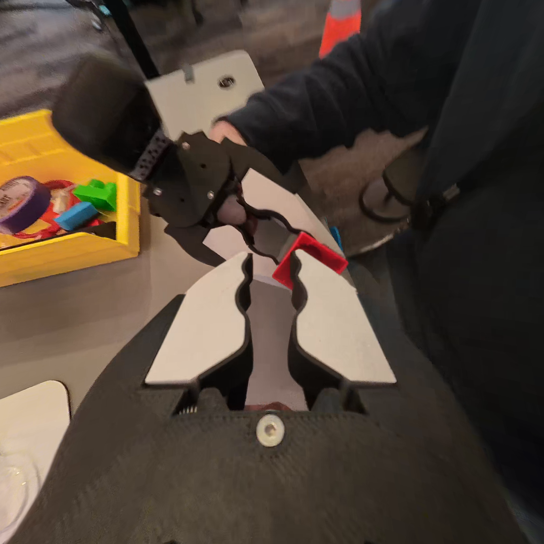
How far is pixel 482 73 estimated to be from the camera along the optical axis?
185mm

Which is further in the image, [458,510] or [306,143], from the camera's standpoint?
[306,143]

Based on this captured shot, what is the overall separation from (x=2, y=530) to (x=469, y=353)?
554 mm

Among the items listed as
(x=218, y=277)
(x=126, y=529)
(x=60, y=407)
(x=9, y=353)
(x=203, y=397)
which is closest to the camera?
(x=126, y=529)

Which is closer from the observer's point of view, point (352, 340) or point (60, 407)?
point (352, 340)

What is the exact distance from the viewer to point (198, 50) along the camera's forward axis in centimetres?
157.2

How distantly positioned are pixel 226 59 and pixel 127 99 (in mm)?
523

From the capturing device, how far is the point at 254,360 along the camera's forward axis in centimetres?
29.6

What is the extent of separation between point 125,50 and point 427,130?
2.352m

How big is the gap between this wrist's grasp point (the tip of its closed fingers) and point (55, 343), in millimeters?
380

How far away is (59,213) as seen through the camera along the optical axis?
362 mm

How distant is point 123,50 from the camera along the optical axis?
1.659 meters

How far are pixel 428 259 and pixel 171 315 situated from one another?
11.07 inches

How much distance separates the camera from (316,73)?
0.258 m

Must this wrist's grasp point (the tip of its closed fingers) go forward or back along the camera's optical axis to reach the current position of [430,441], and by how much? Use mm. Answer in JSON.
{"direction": "back", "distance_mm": 92}

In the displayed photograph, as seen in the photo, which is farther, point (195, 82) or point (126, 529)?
point (195, 82)

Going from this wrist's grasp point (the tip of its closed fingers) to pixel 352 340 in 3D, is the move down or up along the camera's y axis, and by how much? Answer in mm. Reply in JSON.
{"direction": "down", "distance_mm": 33}

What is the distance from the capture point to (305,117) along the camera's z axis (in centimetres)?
25.7

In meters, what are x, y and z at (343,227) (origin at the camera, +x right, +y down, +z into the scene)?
(0.344, -0.215, 1.093)

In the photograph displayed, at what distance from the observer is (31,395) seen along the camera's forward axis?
0.307m

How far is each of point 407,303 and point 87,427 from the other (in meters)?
0.354

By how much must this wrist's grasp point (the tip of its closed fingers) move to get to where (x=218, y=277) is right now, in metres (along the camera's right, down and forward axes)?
(-0.025, 0.013, -0.040)

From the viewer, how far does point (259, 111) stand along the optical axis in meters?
0.239

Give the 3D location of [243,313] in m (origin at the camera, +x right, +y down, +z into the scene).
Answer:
(-0.011, 0.015, 0.085)

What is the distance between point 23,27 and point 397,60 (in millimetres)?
3240

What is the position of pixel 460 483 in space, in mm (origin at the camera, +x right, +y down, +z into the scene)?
(37, 41, 45)

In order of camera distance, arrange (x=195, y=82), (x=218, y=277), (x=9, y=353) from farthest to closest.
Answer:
(x=195, y=82)
(x=9, y=353)
(x=218, y=277)
